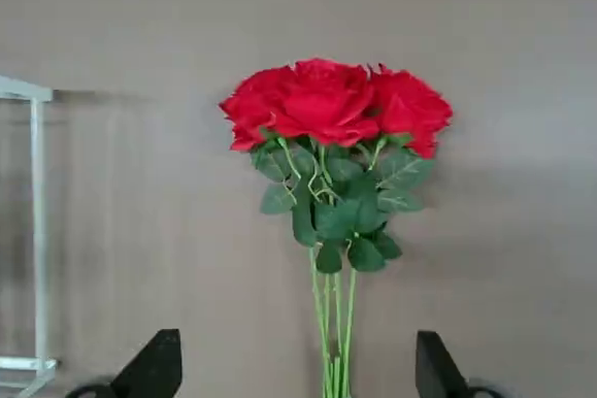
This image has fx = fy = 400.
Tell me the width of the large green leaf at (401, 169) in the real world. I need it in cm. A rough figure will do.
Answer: Something like 4 cm.
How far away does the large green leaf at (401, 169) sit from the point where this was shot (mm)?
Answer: 379 mm from the camera.
